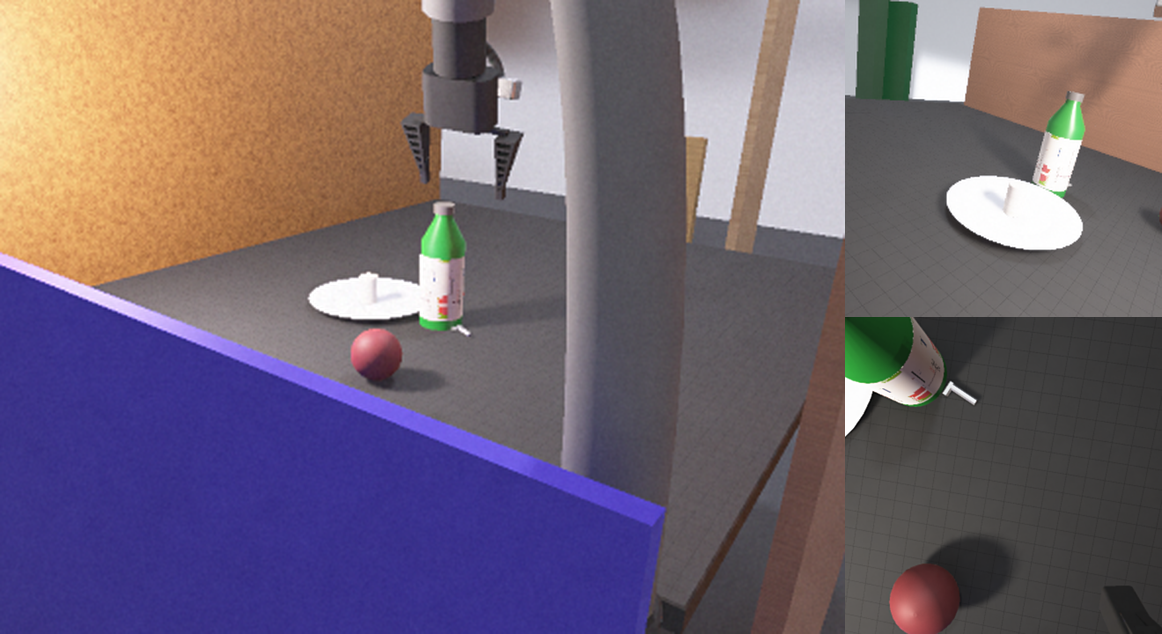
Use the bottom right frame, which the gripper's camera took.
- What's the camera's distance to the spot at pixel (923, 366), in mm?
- It's 269 mm away.
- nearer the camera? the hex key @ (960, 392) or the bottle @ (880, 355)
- The bottle, by the look of it.
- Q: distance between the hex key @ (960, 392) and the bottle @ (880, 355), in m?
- Straight line: 0.14 m.
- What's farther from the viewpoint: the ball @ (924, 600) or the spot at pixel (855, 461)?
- the spot at pixel (855, 461)
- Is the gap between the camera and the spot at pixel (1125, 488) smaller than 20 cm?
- No
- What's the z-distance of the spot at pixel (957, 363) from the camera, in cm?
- 34 cm or so.
